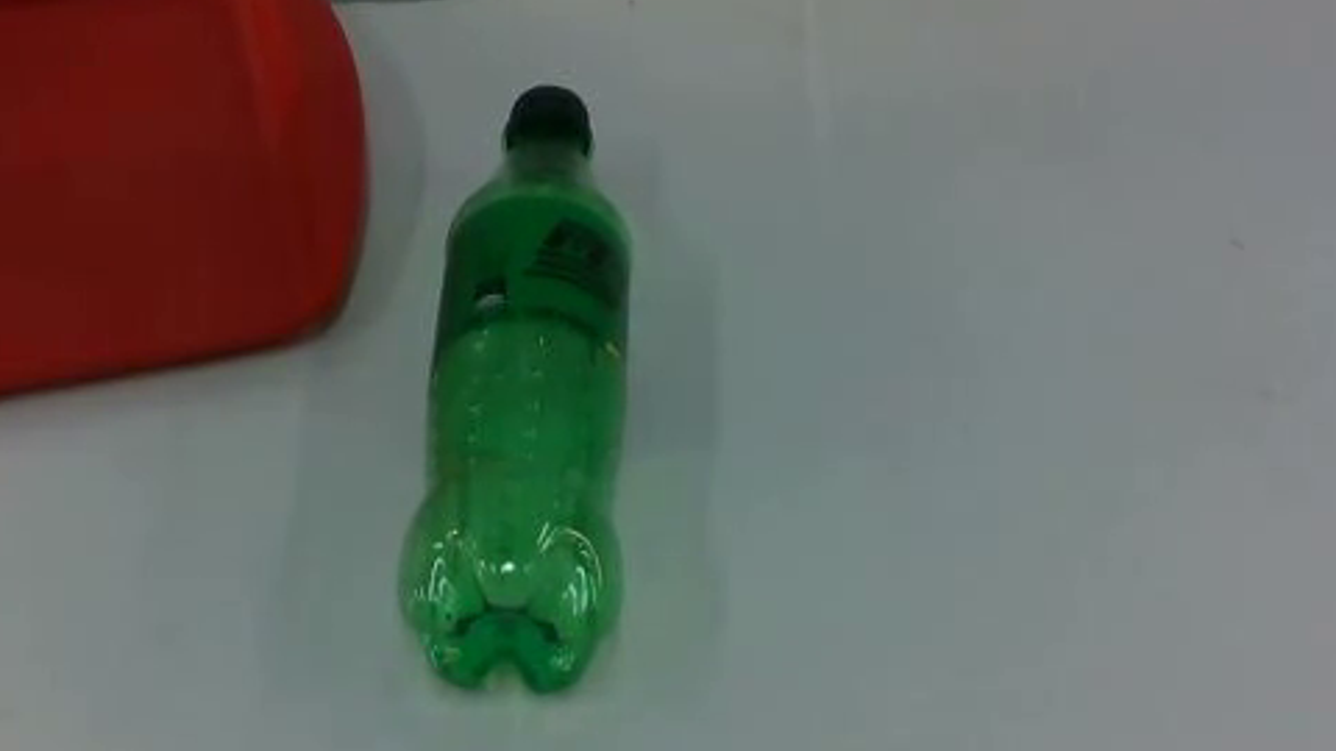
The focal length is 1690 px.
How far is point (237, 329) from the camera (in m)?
0.580
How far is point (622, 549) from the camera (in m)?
0.519
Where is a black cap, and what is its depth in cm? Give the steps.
Position in the image: (549, 112)
Edge pixels: (511, 116), (589, 122)
Apparent size = sqrt((589 - 511)^2 + (122 - 116)^2) = 78 px
Real size: about 2.7 cm
Distance from the camera = focal length * real size / apparent size = 1690 * 2.7 / 78 = 58.5 cm
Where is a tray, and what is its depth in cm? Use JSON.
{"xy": [79, 168], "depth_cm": 65.3}
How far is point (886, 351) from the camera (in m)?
0.569
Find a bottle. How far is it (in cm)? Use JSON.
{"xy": [513, 554], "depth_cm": 45.3}
